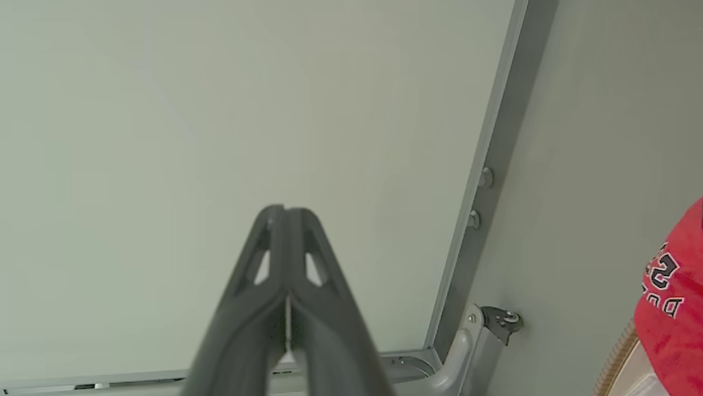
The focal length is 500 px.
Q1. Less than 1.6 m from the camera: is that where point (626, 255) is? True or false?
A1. true

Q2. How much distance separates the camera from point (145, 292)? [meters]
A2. Depth: 0.842 m.

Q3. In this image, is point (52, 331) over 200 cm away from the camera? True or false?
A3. false

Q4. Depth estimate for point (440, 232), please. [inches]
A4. Close to 36.3 in.

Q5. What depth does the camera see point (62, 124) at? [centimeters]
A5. It's 65.0 cm away.

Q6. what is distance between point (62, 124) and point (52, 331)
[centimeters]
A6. It comes to 41.7 cm.

